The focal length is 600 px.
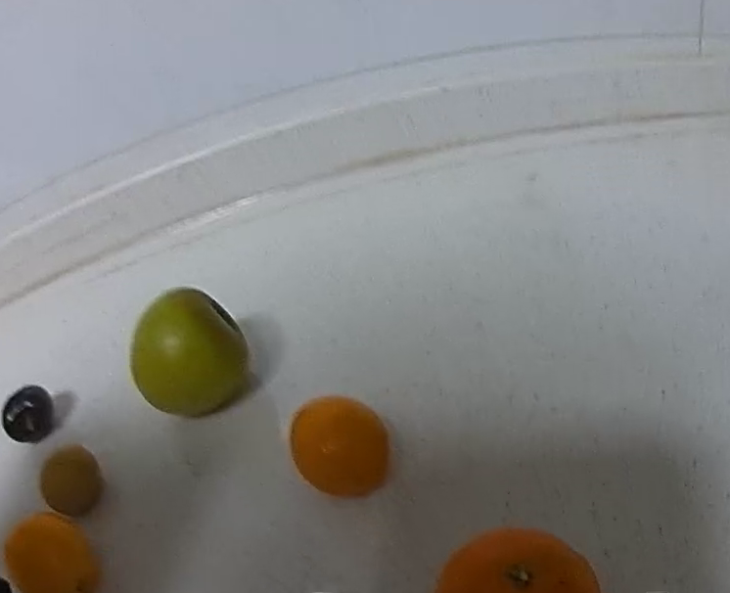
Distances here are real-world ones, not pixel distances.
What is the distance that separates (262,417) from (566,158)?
9.74 inches

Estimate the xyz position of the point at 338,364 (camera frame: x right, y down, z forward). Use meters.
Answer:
(-0.011, 0.028, 0.248)

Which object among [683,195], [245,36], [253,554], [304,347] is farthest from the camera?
[245,36]

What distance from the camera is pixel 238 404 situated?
9.60 inches

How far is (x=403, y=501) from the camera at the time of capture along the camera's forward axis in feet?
0.61

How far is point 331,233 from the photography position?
34.0 cm

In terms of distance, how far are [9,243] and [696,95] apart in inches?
19.91

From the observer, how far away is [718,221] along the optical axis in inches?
10.94

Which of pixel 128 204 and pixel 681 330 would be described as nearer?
pixel 681 330

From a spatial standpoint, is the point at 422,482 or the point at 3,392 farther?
the point at 3,392

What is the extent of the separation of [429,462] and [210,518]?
80 mm

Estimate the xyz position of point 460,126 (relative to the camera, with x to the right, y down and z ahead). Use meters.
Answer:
(0.059, -0.115, 0.393)

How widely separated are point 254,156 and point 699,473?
1.059 ft

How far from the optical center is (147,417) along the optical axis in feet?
0.83

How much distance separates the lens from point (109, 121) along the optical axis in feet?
1.22

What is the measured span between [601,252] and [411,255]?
9.2 centimetres

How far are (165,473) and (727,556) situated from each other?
20.3cm

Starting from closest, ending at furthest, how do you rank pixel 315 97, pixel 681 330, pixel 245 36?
pixel 681 330, pixel 245 36, pixel 315 97

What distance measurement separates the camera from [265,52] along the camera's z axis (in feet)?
1.20

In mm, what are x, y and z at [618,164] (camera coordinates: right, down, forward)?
(150, -87, 345)

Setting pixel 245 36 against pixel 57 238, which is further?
pixel 57 238

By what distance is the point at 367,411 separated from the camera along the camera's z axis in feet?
0.61

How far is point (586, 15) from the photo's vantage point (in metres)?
0.37
